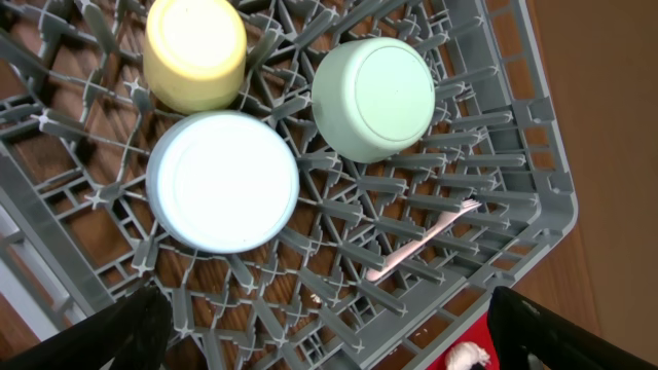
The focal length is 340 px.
Query: Alignment to the yellow cup @ (194,51), two components please: lateral and vertical. Measure in inches. A rough figure will do. Return JSON. Use signs: + is right and up.
Result: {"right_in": -3, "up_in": 2}
Query: Straight-line distance, gripper fingertips to the white fork @ (401,254), in inches? A rough figure will do. Return JSON.
Result: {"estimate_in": 12}
Query: How far past the fingertips, in the pointing direction, is the yellow cup @ (194,51), in inches? A rough figure will do. Return JSON.
Result: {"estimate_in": 6}
